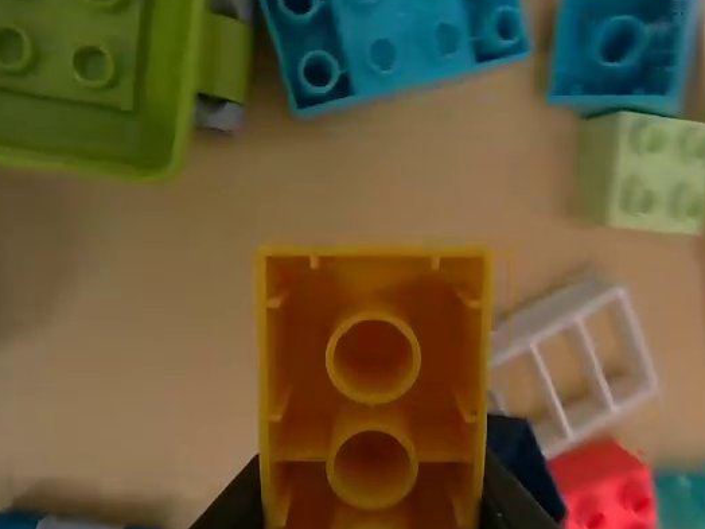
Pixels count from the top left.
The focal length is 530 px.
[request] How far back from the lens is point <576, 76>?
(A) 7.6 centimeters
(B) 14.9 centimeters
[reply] B
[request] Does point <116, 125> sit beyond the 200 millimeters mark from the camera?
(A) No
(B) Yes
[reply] A
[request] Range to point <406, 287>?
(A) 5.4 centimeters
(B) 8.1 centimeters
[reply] B
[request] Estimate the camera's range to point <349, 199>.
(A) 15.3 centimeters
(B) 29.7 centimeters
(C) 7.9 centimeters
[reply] A
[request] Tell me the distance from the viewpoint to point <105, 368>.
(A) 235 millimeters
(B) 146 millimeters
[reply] B
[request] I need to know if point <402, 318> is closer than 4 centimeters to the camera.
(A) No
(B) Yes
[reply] A
